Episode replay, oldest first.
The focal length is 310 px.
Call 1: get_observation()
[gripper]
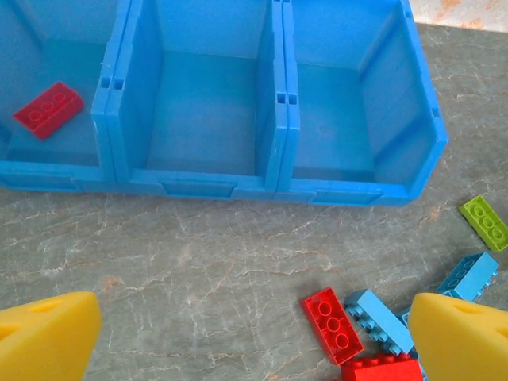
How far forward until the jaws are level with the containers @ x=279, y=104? 21.6 cm
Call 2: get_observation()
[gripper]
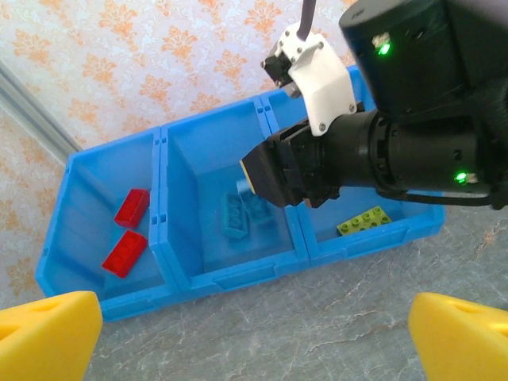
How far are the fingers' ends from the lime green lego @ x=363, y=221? 34.3 cm
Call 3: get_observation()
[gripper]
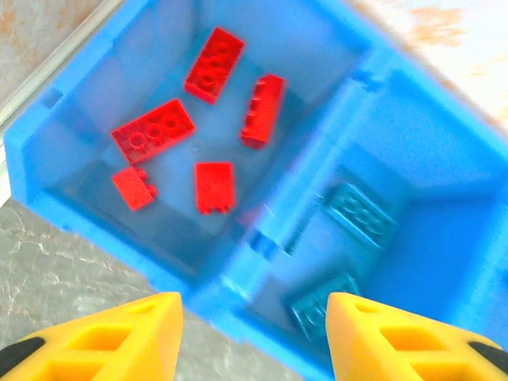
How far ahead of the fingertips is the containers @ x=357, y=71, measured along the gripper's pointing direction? 16.3 cm
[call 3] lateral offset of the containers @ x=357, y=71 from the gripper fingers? 7.1 cm right
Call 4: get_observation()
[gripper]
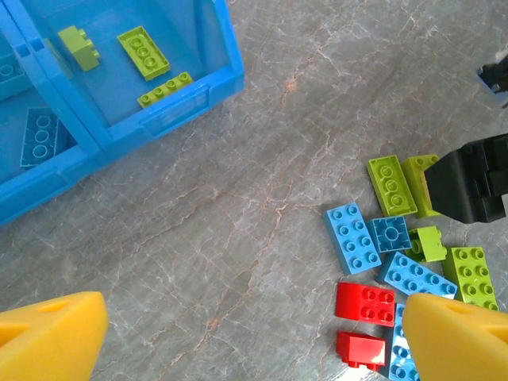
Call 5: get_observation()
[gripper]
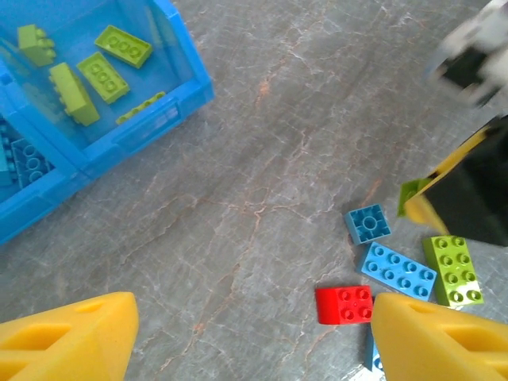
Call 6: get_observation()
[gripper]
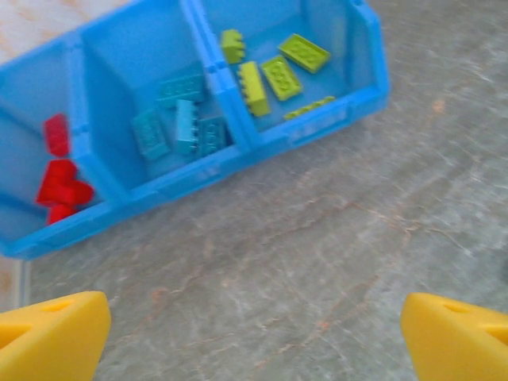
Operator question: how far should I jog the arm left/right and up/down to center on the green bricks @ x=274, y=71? 2.5 cm right / 3.5 cm up
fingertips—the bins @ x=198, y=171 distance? 25.2 cm
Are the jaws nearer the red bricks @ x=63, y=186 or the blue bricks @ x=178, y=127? The blue bricks
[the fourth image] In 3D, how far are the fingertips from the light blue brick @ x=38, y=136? 30.6 cm
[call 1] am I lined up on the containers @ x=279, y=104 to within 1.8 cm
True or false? False
